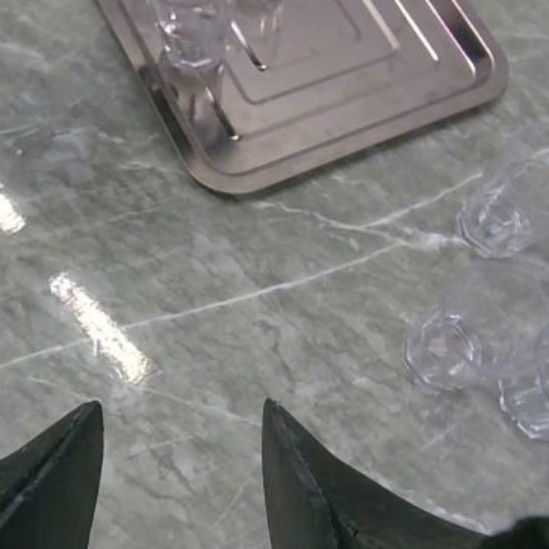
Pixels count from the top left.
the rectangular silver metal tray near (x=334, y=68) sideways correction: 4.0 inches to the right
jaw tips to the rectangular silver metal tray forward along the approach axis: 13.8 inches
